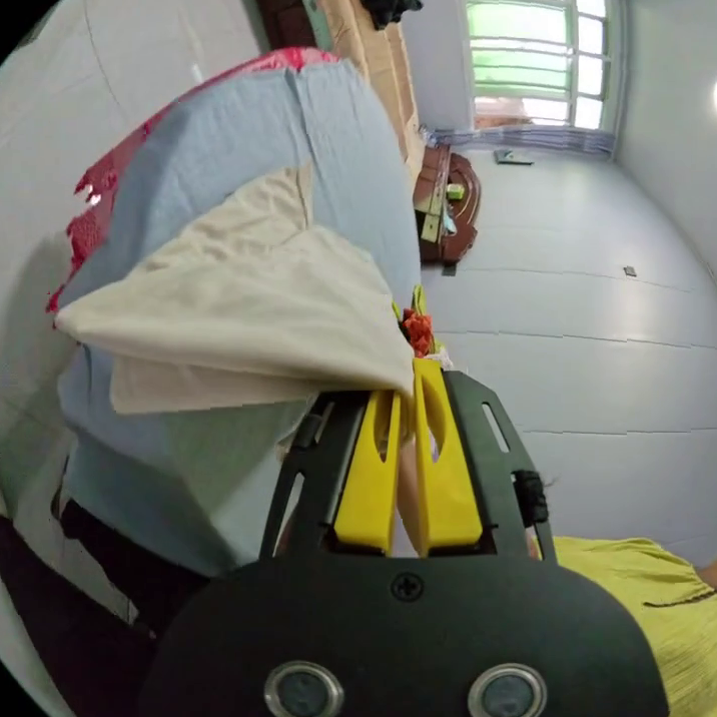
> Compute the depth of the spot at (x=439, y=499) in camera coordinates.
Along the camera's viewing axis, the spot at (x=439, y=499) is 6.5 centimetres out.
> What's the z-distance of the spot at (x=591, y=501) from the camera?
In camera coordinates, the spot at (x=591, y=501) has a depth of 85.6 centimetres.
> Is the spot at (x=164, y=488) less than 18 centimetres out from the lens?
No
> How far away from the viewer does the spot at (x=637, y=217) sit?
The photo places the spot at (x=637, y=217) at a depth of 143.8 centimetres.
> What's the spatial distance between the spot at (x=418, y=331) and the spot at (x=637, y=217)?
distance from the spot at (x=418, y=331) to the spot at (x=637, y=217) is roughly 243.0 centimetres
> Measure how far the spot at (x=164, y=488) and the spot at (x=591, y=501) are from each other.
The actual distance between the spot at (x=164, y=488) and the spot at (x=591, y=501) is close to 144.4 centimetres.
